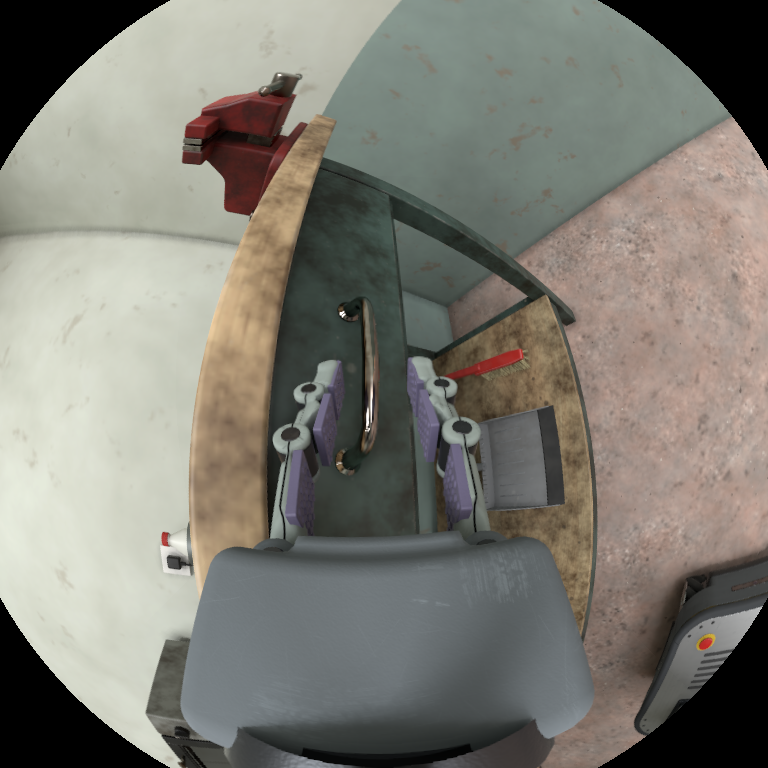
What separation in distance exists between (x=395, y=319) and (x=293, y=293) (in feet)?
0.335

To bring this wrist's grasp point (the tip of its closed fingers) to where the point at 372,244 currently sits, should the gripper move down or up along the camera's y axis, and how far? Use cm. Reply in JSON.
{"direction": "up", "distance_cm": 16.6}

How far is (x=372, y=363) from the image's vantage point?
16.9 cm

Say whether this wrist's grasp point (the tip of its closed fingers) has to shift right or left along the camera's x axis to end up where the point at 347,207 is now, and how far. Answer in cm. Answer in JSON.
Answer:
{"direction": "left", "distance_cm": 4.2}

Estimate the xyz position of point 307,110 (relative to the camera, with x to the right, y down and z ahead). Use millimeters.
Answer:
(-195, -696, 393)

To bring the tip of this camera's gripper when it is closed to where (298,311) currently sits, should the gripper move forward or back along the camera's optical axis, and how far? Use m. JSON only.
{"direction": "forward", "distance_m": 0.064}

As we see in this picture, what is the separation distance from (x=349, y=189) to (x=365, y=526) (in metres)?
0.397

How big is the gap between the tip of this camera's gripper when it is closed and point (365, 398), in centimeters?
2.5

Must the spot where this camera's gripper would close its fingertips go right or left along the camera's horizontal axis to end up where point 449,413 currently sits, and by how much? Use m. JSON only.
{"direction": "right", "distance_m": 0.031}

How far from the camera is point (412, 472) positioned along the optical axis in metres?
0.213

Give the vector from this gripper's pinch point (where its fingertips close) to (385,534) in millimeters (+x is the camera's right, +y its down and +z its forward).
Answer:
(6, 112, 42)

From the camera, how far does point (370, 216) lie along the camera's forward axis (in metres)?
0.297

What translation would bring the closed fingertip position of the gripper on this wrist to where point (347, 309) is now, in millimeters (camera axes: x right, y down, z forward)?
(-26, -67, 75)

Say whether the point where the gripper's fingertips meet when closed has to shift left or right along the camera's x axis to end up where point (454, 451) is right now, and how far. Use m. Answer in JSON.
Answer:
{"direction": "right", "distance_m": 0.029}

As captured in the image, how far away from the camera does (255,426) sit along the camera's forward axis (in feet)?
0.367

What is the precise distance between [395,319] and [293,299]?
0.101 metres

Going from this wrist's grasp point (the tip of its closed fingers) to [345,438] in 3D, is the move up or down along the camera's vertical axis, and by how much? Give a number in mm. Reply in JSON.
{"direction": "down", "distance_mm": 36}

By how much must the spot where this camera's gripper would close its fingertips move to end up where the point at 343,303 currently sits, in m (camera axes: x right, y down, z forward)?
(-0.032, -0.076, 0.086)

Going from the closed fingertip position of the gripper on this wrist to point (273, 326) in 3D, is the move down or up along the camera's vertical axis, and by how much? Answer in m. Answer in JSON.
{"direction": "up", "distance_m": 0.035}

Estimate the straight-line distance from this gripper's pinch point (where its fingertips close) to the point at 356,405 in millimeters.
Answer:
69
